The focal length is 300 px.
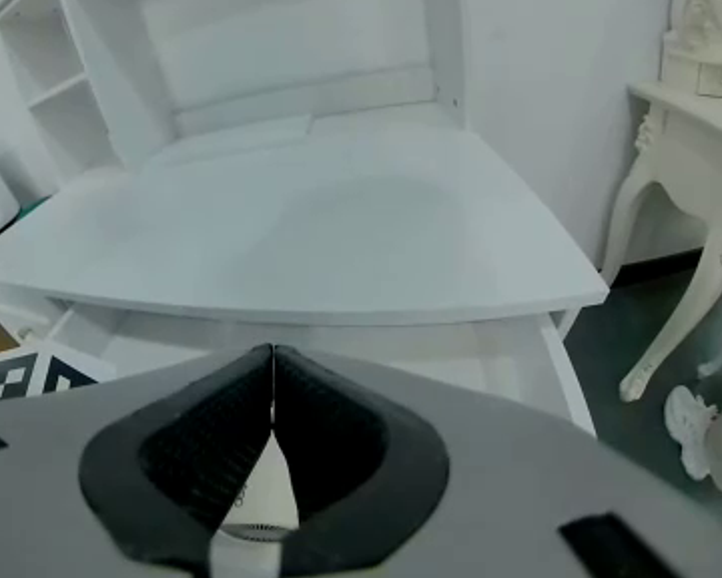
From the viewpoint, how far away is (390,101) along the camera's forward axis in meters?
0.621

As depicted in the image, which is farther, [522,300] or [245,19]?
[245,19]

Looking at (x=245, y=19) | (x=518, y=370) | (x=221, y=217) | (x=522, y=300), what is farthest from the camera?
(x=245, y=19)

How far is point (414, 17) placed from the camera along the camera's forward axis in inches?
19.71

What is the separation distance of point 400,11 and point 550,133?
1.612 ft

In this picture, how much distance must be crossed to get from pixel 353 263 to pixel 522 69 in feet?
2.257

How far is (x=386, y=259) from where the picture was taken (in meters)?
0.281

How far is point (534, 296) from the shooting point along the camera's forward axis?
238 millimetres

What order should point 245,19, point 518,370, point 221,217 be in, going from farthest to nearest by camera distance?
point 245,19, point 221,217, point 518,370

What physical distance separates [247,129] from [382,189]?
0.452 m

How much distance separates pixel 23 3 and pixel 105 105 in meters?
0.347

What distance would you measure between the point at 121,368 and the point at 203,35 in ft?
2.419

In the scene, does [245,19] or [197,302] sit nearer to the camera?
[197,302]

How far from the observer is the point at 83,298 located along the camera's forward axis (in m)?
0.260

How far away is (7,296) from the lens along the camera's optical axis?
31.3cm

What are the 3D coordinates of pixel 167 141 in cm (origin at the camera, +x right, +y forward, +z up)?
(-49.6, 61.1, 36.9)

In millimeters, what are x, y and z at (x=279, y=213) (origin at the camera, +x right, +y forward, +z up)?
(-96, 347, 89)

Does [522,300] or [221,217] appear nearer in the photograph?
[522,300]

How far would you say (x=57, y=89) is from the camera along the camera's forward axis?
343 mm

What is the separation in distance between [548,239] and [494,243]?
2.10 inches

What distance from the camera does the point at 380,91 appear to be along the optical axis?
1.986ft

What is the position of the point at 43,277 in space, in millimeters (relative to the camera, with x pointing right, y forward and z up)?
(-423, 277, -16)

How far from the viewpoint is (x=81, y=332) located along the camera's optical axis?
1.050ft
